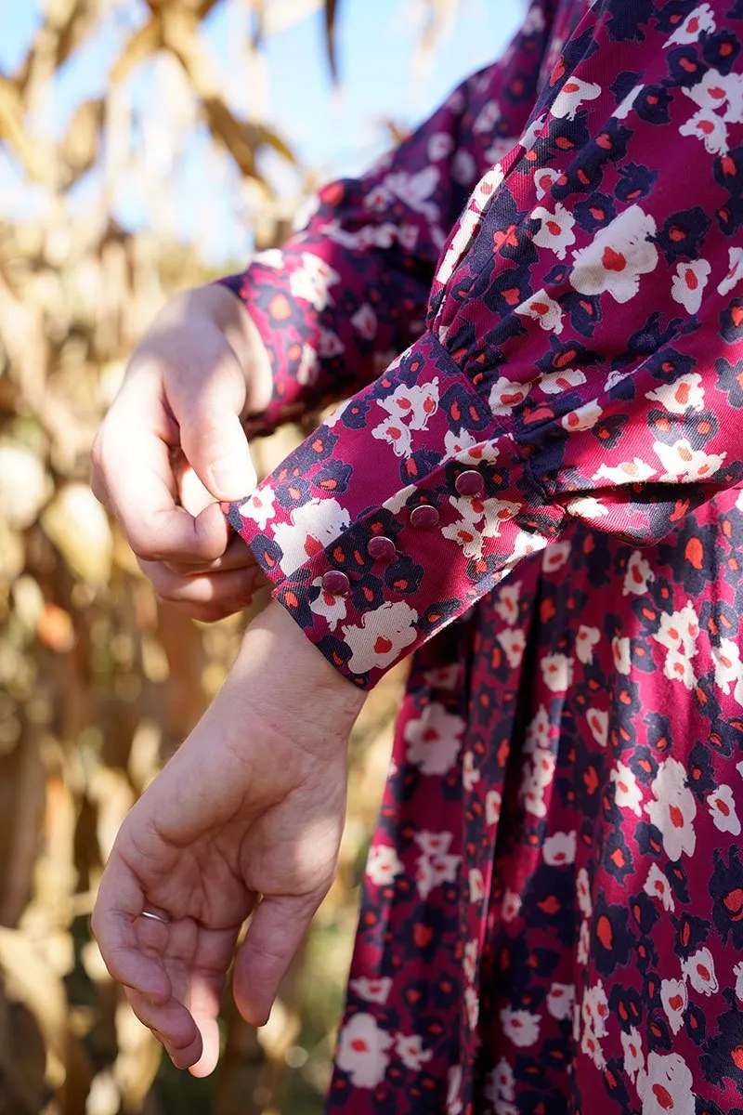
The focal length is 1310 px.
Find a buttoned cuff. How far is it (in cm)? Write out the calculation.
Pixel: (397, 514)
Endpoints: (301, 624), (488, 407)
Apparent size = √((488 - 301)² + (624 - 407)²) = 286 px
Physical size ≈ 10.3 cm
Distance = focal length × physical size / apparent size = 1310 × 10.3 / 286 = 47.2 cm
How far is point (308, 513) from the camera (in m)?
0.477
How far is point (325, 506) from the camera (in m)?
0.475
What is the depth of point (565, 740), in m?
0.583
